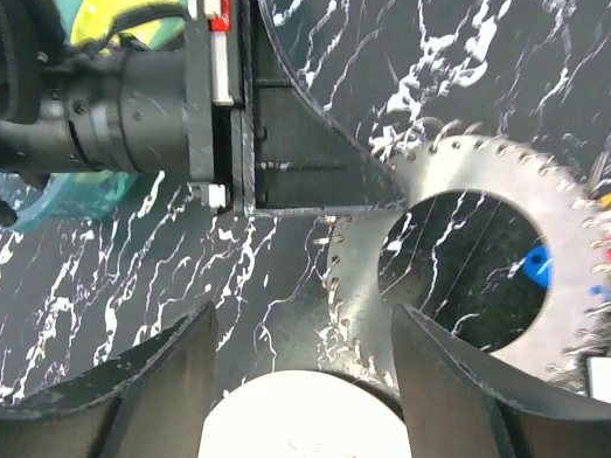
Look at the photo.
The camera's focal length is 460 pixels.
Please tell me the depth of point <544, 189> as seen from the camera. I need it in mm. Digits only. 233
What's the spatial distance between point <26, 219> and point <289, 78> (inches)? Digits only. 12.1
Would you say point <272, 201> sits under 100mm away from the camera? no
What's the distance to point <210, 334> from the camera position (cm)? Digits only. 13.7
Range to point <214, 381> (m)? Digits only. 0.365
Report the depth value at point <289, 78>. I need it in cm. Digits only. 21.6
